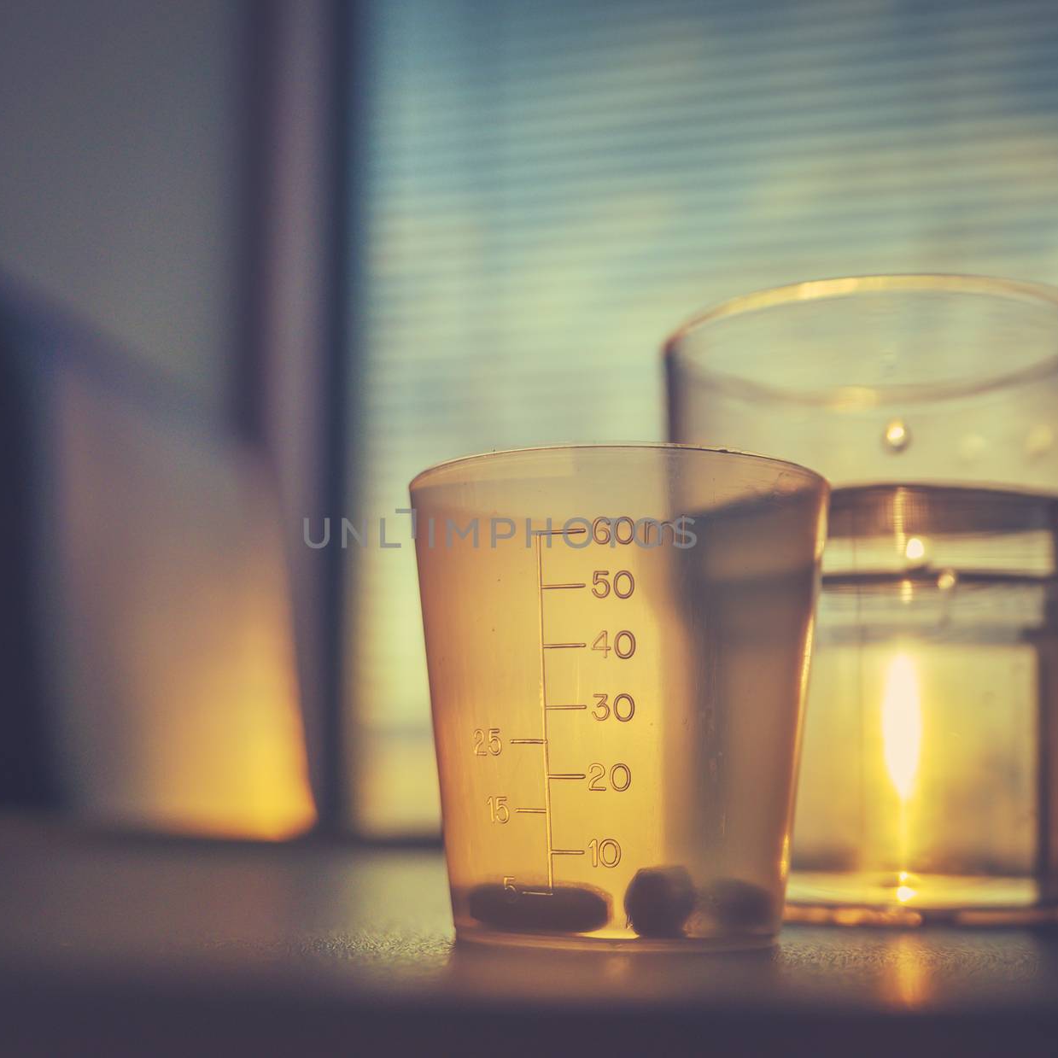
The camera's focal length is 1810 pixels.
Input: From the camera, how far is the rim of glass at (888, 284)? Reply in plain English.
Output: It's about 0.256 meters away.
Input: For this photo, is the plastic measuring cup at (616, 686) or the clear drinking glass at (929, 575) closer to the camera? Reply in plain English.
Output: The plastic measuring cup is in front.
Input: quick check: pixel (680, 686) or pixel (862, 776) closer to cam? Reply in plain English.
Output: Pixel (680, 686) is nearer.
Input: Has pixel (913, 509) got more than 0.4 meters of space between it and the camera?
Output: No.
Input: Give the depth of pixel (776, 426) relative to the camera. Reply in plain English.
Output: 0.260 meters, roughly.
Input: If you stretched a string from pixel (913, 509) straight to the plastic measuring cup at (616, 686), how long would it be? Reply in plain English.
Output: The distance is about 0.063 meters.
